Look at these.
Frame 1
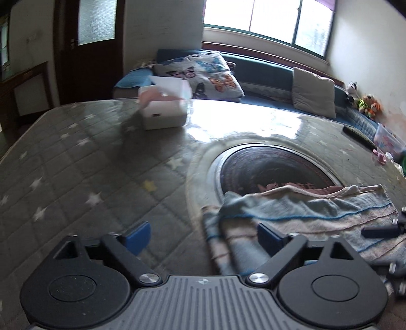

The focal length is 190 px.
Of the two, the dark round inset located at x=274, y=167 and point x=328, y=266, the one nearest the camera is point x=328, y=266.
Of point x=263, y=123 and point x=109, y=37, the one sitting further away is point x=109, y=37.
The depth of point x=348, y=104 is 1.741 m.
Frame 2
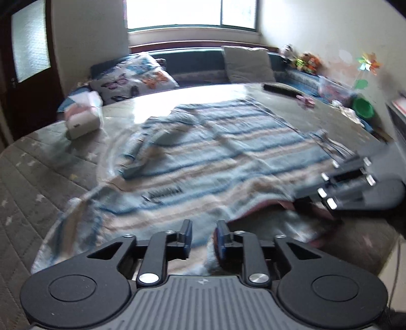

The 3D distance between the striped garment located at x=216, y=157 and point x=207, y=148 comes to 0.030 m.
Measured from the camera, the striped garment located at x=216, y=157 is 0.309 m away.
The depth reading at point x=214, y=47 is 1.977 m.
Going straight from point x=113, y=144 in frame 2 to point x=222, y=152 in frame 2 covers 0.214 m.
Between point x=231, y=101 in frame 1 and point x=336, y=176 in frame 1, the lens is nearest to point x=336, y=176 in frame 1.
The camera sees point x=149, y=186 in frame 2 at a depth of 0.258 m.
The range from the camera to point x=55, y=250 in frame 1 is 0.064 m.
